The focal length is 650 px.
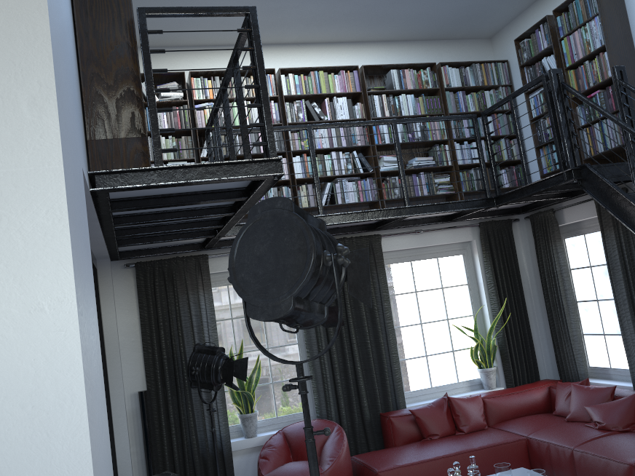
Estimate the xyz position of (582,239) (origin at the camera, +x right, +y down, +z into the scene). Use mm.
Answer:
(2717, 18, 6662)

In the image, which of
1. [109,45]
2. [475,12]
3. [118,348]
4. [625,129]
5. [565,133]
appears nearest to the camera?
[109,45]

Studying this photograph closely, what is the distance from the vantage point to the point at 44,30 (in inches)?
64.8

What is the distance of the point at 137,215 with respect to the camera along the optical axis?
4.20 metres

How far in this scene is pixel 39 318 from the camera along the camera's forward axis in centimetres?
155

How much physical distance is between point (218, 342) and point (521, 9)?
15.3 ft

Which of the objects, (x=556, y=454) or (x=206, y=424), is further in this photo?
(x=206, y=424)

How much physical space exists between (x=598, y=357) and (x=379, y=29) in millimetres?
4079

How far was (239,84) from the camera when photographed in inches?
156

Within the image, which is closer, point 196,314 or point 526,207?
point 196,314

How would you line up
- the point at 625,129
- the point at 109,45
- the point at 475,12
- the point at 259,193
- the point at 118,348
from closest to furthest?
the point at 109,45, the point at 259,193, the point at 625,129, the point at 118,348, the point at 475,12

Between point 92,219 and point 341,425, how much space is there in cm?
356

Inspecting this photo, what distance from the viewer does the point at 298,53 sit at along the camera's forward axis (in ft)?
22.5

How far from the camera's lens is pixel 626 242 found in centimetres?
575

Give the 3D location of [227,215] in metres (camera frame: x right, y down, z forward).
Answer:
(-0.62, -0.15, 4.42)

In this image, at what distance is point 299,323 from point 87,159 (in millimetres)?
1681

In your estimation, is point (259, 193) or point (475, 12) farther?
point (475, 12)

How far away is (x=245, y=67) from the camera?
10.9 feet

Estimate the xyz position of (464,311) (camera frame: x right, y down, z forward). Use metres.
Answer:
(1.62, 0.81, 7.12)

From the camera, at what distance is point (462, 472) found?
5.53 metres

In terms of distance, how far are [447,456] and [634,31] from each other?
396cm

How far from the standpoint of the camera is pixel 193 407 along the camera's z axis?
5977 mm

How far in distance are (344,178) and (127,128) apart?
139 inches
